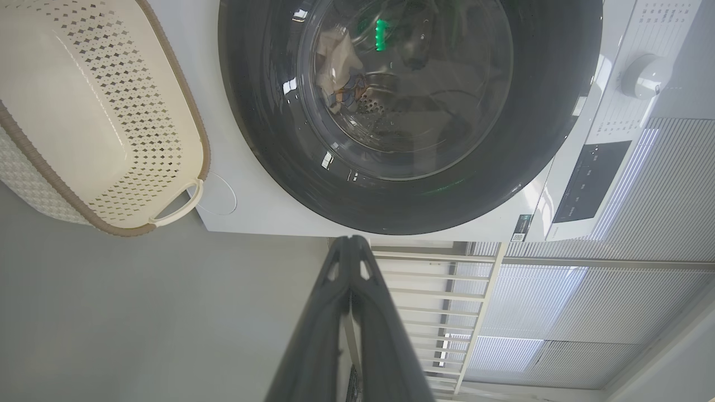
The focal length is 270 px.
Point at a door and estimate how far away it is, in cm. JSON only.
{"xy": [263, 140], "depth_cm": 38.8}
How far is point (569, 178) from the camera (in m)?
0.41
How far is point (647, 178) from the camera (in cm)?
108.1
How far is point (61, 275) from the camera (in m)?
0.33
